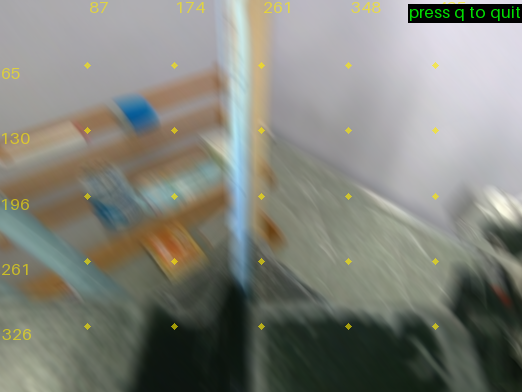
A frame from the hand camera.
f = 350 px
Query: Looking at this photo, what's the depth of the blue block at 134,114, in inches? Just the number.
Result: 19.6
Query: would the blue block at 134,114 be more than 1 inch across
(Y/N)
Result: Y
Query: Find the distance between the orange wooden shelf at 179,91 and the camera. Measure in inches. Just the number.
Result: 22.3
